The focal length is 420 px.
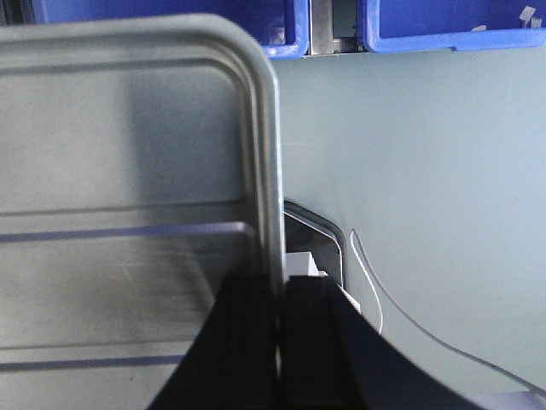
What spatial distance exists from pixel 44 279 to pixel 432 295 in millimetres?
991

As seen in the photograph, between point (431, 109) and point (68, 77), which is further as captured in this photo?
point (431, 109)

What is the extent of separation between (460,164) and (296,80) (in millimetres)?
426

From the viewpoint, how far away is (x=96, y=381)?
0.14m

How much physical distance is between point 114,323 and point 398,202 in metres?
0.89

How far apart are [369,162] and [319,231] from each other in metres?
0.27

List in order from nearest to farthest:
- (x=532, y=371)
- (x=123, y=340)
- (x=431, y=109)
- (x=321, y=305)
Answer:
(x=321, y=305) → (x=123, y=340) → (x=431, y=109) → (x=532, y=371)

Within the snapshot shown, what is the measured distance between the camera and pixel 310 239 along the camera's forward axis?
113.5cm

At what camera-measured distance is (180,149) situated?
0.11m

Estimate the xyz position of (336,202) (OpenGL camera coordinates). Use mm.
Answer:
(149, -27, -987)

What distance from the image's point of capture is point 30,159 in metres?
0.12

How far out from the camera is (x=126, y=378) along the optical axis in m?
0.14

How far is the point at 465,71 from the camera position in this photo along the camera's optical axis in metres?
0.93

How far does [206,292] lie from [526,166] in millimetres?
1049

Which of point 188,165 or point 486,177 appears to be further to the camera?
point 486,177

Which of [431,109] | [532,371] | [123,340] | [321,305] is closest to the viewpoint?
[321,305]

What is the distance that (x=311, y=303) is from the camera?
4.08 inches

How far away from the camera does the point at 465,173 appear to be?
94.1 centimetres

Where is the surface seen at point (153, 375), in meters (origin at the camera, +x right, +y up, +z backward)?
(-0.039, -0.061, -0.139)

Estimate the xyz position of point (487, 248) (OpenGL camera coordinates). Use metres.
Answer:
(0.504, -0.137, -0.997)

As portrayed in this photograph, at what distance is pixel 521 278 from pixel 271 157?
1.15 metres

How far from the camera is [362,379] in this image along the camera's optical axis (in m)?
0.07

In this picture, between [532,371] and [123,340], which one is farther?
[532,371]
